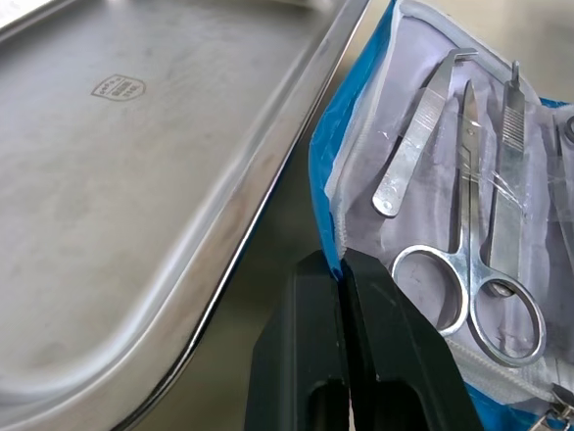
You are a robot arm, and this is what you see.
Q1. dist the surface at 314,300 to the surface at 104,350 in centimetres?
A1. 5.9

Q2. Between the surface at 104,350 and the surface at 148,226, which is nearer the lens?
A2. surface at 104,350

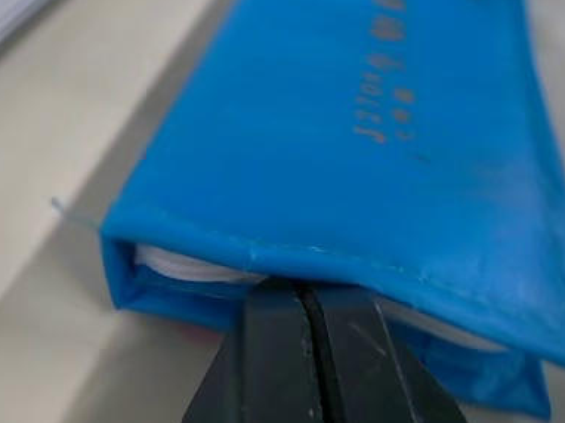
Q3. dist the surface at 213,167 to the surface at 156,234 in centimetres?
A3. 1.9

